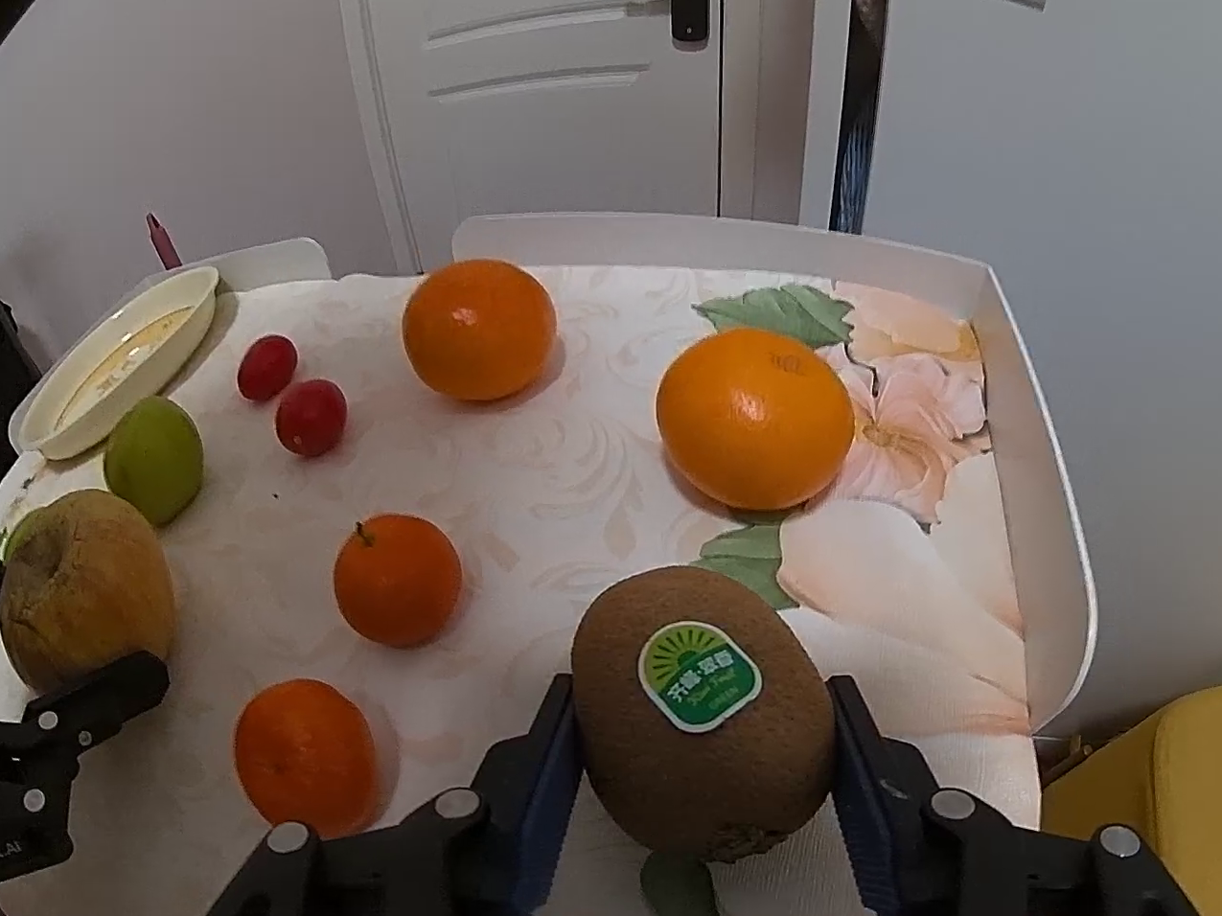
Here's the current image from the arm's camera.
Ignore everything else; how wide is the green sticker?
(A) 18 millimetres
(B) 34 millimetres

(A)

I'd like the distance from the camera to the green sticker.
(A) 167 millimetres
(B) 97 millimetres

(B)

